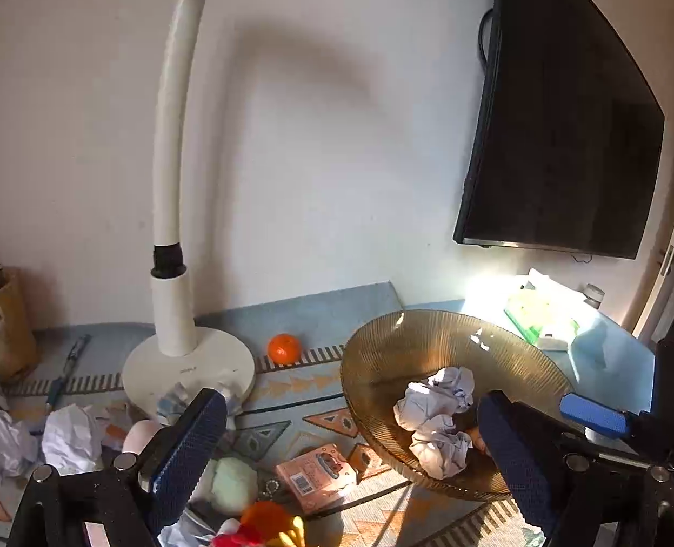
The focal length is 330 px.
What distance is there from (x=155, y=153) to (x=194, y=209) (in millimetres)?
114

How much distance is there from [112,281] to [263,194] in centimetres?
22.9

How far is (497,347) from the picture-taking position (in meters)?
0.397

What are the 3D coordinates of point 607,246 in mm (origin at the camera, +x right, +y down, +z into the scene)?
(700, -87, 651)

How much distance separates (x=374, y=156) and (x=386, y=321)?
0.227m

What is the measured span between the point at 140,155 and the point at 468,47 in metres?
0.494

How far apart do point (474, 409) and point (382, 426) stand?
12.5 centimetres

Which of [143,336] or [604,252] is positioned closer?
[143,336]

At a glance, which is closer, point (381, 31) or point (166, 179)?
point (166, 179)

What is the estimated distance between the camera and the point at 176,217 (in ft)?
1.005

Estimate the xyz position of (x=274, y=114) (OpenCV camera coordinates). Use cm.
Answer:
(-7.6, -19.3, 36.5)

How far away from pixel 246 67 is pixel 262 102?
0.050 m

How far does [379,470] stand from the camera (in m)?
0.271

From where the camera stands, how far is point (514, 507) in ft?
0.741

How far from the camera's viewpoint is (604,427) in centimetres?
14.7

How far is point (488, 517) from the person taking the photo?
0.719 feet

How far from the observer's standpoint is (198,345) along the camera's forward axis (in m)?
0.377

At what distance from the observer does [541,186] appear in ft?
1.467

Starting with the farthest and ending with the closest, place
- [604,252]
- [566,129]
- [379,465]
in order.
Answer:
[604,252]
[566,129]
[379,465]

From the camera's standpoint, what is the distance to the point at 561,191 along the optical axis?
47.5cm

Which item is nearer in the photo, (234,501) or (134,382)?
(234,501)

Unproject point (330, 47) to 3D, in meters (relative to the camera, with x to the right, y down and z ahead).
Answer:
(-0.011, -0.286, 0.349)

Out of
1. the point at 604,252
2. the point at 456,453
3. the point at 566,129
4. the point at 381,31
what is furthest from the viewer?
the point at 604,252
